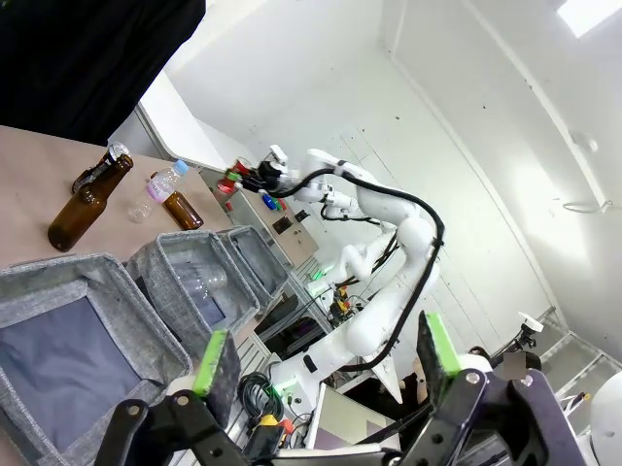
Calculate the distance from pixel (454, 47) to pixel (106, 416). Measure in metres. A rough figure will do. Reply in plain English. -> Just about 2.7 m.
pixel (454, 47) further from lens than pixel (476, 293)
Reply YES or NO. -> NO
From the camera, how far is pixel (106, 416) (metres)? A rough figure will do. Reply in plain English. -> I'd estimate 0.4 m.
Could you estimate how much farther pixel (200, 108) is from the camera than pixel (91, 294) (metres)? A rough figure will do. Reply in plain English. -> By about 2.0 m.
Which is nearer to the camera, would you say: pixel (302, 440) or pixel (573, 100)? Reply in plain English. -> The nearer one is pixel (302, 440).
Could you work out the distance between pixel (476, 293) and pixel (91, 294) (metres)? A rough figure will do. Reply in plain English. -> Roughly 3.5 m in a straight line.
